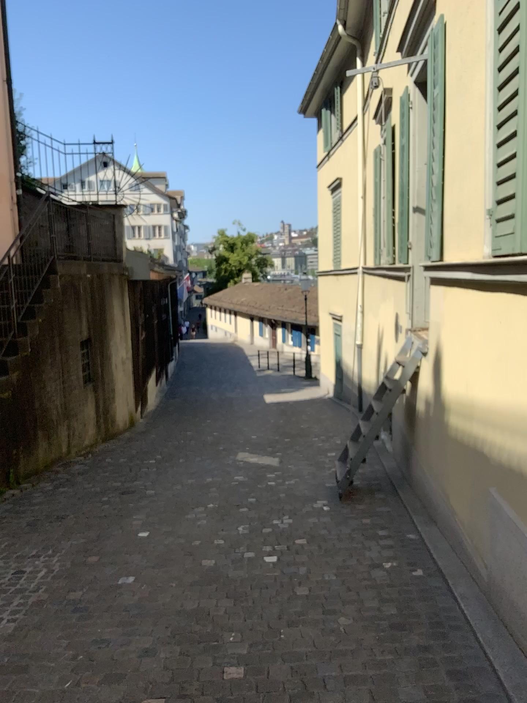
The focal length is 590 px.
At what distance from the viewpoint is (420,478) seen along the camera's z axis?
474cm

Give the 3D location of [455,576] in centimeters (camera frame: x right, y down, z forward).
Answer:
(108, 128, 334)

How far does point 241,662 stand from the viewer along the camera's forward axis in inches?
104

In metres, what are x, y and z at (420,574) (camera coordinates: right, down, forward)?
(0.92, 1.33, 3.51)

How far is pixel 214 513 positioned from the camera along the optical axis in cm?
497

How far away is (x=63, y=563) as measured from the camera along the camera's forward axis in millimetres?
3984

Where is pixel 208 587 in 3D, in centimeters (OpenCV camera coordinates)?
(-33, 140, 347)

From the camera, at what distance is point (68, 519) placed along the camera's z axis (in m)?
5.00

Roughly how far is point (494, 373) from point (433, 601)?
1.27 metres

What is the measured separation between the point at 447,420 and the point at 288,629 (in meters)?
1.73

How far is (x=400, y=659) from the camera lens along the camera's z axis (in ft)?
8.53

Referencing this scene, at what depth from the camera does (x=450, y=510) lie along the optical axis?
378 centimetres

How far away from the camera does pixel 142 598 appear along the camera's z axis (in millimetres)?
3363

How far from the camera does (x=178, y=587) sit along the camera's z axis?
11.4 feet

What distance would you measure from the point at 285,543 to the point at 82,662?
1.73 metres
